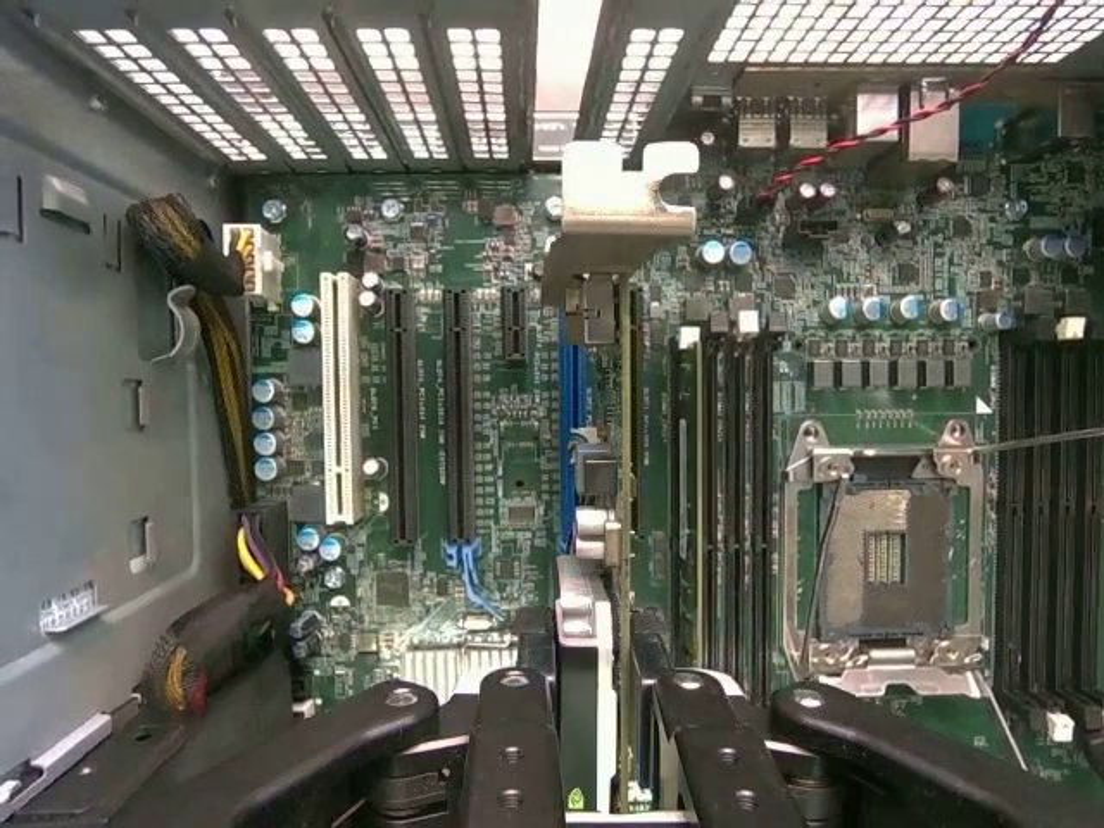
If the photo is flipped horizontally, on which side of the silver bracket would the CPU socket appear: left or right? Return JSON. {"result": "left"}
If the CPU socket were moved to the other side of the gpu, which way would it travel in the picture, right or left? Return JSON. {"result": "left"}
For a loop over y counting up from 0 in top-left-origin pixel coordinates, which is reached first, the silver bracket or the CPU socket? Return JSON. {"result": "the silver bracket"}
